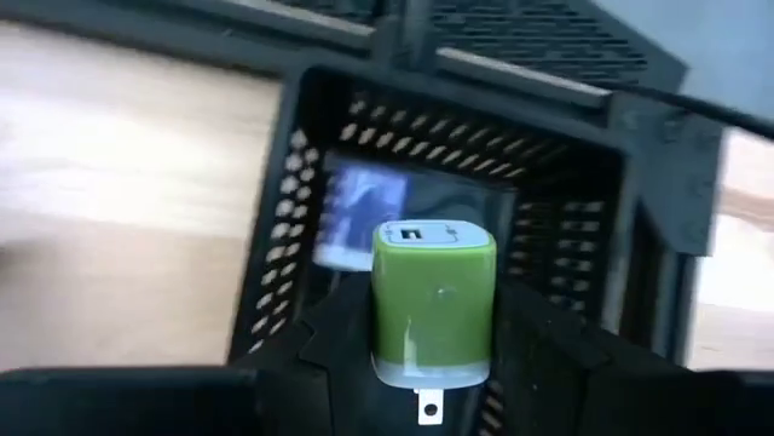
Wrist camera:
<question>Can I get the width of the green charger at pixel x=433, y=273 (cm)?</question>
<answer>2.7 cm</answer>
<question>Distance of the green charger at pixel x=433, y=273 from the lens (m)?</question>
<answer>0.087 m</answer>
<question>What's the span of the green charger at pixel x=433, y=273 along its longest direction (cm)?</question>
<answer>4.1 cm</answer>
